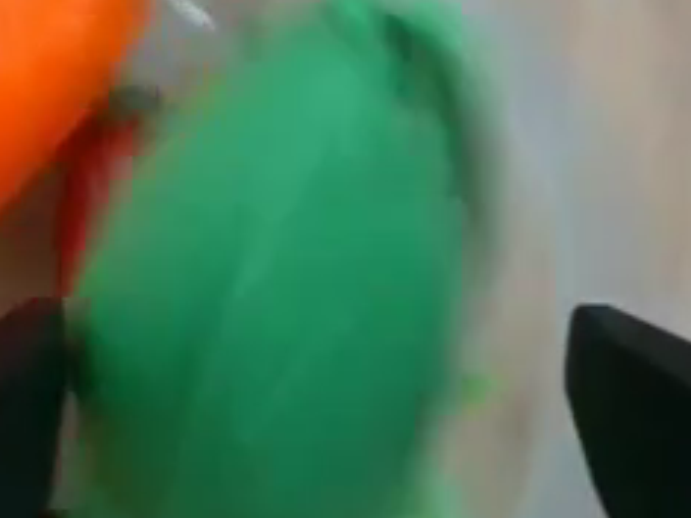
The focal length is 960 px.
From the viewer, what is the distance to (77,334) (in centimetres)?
11.5

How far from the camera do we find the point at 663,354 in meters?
0.095

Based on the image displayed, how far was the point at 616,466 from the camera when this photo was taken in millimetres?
100

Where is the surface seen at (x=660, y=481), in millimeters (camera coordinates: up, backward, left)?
(-20, -93, -28)

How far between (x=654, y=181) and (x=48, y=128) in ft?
0.627

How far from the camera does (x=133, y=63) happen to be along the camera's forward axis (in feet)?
0.580

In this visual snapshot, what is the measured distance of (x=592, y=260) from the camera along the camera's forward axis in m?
0.258

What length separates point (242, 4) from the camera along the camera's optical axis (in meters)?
0.194

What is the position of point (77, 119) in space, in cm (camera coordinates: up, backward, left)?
(2.1, -13.9, 4.0)

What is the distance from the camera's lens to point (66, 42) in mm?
129

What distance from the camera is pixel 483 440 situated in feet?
0.782

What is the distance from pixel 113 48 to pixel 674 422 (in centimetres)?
9.0

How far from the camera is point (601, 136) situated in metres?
0.263

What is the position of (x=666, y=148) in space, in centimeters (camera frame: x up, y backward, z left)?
(3.2, -27.9, -8.9)
